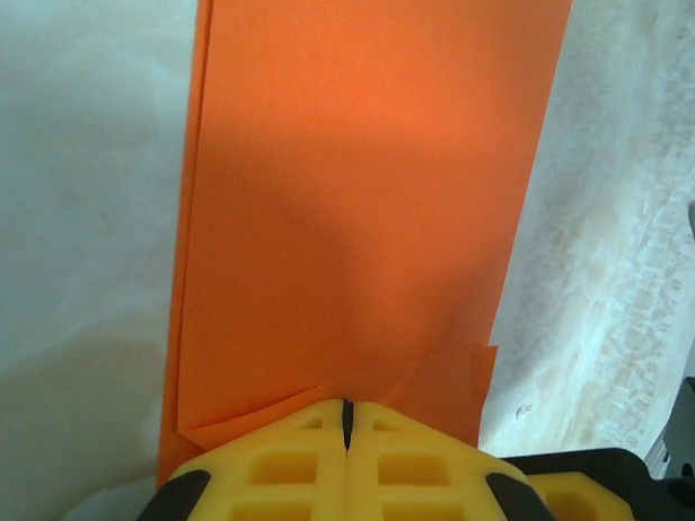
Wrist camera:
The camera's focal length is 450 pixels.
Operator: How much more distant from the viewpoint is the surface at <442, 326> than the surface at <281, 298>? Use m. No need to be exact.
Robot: 0.04 meters.
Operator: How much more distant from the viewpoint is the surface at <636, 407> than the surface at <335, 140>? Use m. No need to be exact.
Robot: 0.27 meters.
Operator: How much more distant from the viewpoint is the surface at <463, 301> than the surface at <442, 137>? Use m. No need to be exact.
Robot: 0.02 meters.
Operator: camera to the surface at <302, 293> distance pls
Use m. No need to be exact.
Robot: 0.08 meters.
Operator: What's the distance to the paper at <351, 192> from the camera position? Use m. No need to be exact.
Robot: 0.08 meters.
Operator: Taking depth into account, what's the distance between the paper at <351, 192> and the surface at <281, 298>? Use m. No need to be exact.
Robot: 0.02 meters.
